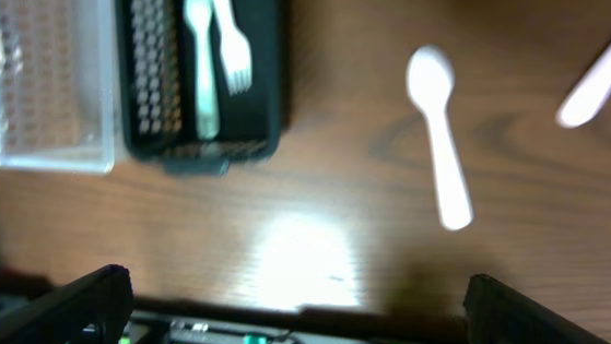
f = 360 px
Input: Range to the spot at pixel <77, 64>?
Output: 36.5 centimetres.
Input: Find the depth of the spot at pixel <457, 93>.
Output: 30.4 centimetres.
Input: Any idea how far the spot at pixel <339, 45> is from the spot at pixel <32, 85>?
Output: 29.1 centimetres.
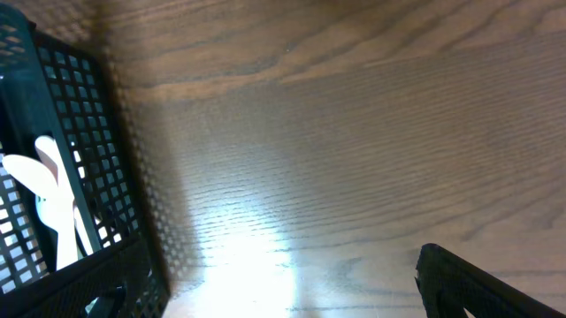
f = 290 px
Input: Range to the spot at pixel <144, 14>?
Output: 25.5 centimetres.
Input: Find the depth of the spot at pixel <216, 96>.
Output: 26.4 centimetres.
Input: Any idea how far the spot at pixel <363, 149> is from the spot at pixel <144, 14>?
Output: 23.3 centimetres.
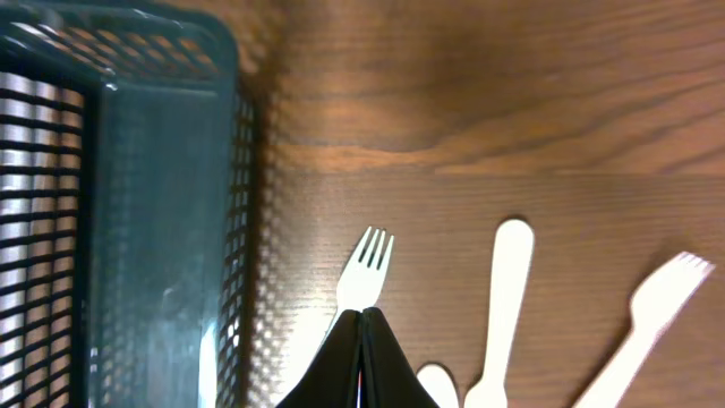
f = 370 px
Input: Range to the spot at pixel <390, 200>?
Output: 23.6 centimetres.
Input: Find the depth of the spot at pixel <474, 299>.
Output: 23.9 centimetres.
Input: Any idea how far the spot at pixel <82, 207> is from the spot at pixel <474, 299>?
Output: 25.7 centimetres.
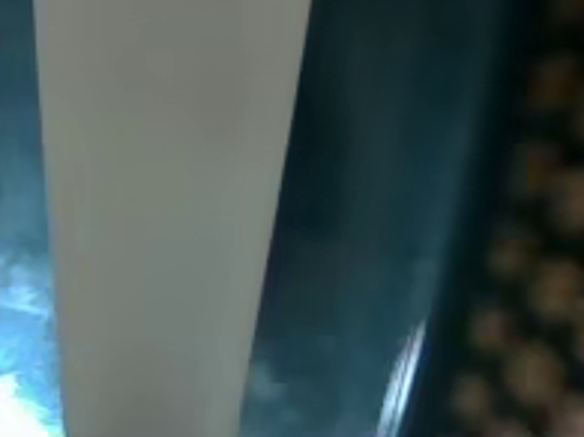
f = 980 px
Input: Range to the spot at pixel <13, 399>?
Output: 16.6 centimetres.
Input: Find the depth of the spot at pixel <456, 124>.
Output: 16.3 centimetres.
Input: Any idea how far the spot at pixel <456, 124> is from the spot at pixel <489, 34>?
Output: 1.5 centimetres.
